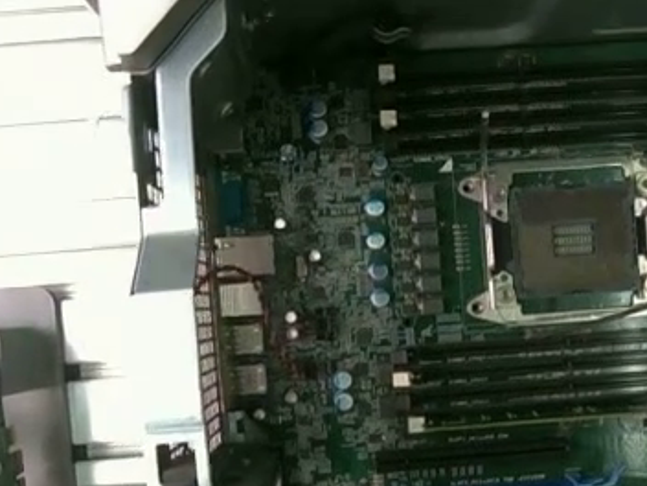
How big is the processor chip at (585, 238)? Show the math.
True span ≈ 5.7 cm
Edge pixels: (513, 243), (634, 235)
Span in the image = sqrt((634 - 513)^2 + (243 - 235)^2) = 121 px
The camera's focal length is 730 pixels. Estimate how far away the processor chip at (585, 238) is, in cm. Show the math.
Distance from the camera = focal length * true span / span in the image = 730 * 5.7 / 121 = 34.4 cm
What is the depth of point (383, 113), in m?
0.317
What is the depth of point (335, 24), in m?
0.303
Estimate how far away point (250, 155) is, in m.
0.335
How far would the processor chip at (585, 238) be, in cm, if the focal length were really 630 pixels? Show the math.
Distance from the camera = focal length * true span / span in the image = 630 * 5.7 / 121 = 29.7 cm
